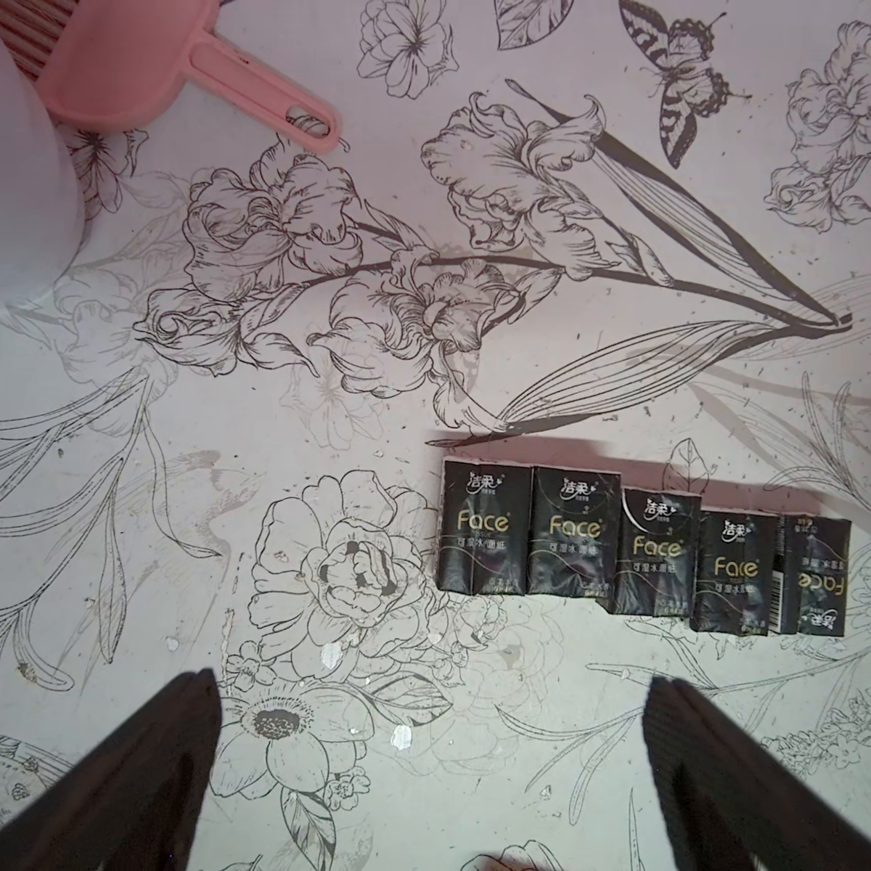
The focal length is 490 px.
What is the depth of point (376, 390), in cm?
26.0
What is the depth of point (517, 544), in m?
0.245
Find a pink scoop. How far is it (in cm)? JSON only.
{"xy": [131, 46], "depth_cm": 24.2}
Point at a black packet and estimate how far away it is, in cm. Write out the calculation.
Location: (484, 533)
Edges: (441, 525), (529, 531)
Apparent size = √((529 - 441)² + (531 - 525)²) = 88 px
Physical size ≈ 4.4 cm
Depth = focal length · physical size / apparent size = 490 · 4.4 / 88 = 24.5 cm
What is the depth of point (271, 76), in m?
0.252
